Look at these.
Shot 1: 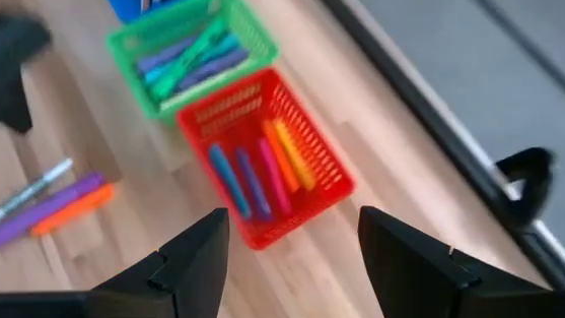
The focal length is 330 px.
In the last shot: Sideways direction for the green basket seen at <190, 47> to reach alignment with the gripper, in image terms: right.
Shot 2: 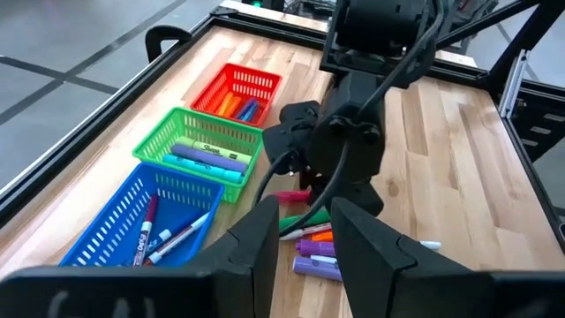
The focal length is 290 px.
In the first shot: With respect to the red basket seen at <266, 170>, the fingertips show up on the right side of the frame.
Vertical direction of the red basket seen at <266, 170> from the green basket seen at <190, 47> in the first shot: down
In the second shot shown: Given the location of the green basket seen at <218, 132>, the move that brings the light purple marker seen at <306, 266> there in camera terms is 127 millimetres left, 169 millimetres up and 101 millimetres forward.
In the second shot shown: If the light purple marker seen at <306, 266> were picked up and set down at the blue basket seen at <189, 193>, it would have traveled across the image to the left.
